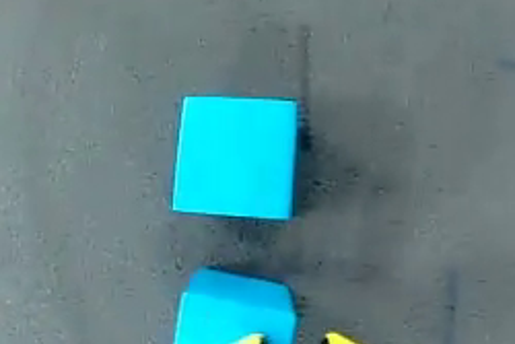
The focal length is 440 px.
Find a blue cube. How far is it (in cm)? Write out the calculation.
Pixel: (235, 169)
Endpoints: (178, 151), (293, 161)
Size in pixels = √((293 − 178)² + (161 − 151)²) = 115 px
Actual size ≈ 2.9 cm
Distance = focal length × actual size ÷ size in pixels = 440 × 2.9 ÷ 115 = 11.1 cm
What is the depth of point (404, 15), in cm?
14.0
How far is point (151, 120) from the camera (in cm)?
13.7
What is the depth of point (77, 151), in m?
0.137
